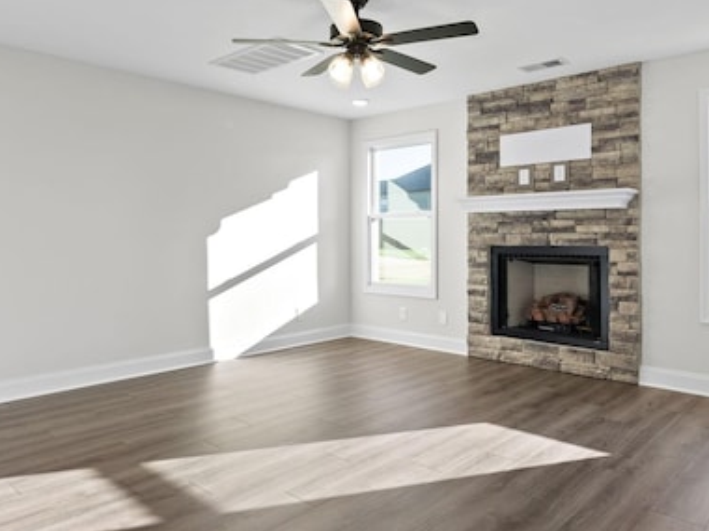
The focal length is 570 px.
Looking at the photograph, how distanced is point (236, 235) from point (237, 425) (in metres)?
2.44

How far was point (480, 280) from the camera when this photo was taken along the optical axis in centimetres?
563

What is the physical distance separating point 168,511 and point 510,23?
3423mm

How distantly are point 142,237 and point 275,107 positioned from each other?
2.00 m

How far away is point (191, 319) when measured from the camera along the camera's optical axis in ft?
17.6

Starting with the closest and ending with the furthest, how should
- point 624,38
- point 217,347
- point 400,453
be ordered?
point 400,453 → point 624,38 → point 217,347

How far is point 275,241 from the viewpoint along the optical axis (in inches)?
238

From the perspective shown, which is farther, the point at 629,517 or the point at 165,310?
the point at 165,310

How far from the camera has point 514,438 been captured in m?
3.41

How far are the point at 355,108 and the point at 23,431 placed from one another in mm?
4248

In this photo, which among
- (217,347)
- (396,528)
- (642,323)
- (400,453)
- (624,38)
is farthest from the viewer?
(217,347)

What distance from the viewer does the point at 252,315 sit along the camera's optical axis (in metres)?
5.86

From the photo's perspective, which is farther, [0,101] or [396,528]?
[0,101]

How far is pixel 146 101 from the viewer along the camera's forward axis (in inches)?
195

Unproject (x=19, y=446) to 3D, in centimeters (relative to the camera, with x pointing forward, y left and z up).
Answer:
(336, 192, -103)

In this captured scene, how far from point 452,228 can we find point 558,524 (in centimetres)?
379

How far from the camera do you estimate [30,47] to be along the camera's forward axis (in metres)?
4.19

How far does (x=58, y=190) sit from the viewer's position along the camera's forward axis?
177 inches

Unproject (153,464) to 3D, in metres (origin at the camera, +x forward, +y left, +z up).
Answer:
(3.08, 1.05, -1.04)

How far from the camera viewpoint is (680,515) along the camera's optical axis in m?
2.48

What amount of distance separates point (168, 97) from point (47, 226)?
155cm

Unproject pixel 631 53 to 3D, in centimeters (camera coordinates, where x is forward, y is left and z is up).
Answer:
(424, -215, 165)

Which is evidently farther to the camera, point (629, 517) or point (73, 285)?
point (73, 285)
